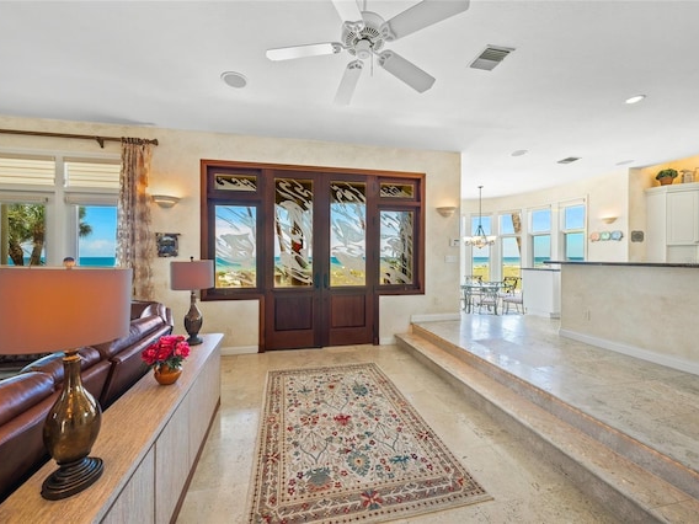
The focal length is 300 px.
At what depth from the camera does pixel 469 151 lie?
5153mm

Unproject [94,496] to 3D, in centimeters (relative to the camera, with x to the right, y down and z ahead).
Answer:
(-82, 75, 93)

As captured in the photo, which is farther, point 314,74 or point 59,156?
point 59,156

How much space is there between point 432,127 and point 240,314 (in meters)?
3.74

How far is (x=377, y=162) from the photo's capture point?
4.84 metres

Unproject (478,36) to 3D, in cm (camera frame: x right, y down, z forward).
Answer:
(100, -177, 242)

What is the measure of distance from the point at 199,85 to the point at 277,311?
2962 millimetres

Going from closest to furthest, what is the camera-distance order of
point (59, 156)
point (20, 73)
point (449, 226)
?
point (20, 73), point (59, 156), point (449, 226)

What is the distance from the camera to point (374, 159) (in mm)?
4827

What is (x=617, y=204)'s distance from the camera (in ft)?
20.6

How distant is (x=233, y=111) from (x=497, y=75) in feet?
9.42

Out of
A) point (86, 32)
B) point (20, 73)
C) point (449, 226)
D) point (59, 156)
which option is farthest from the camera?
point (449, 226)

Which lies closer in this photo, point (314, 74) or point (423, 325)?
point (314, 74)

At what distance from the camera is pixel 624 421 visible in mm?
2135

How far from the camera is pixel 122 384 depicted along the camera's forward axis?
1.73 meters

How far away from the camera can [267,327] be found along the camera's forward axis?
175 inches

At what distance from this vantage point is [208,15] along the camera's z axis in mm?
2138

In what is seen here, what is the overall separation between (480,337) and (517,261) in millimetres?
5407

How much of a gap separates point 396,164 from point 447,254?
1.71m

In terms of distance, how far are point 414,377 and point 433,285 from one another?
1922 mm

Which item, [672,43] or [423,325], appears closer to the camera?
[672,43]

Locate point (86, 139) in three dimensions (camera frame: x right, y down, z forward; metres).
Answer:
(-3.43, -1.60, 3.78)

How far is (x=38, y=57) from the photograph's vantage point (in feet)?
8.29
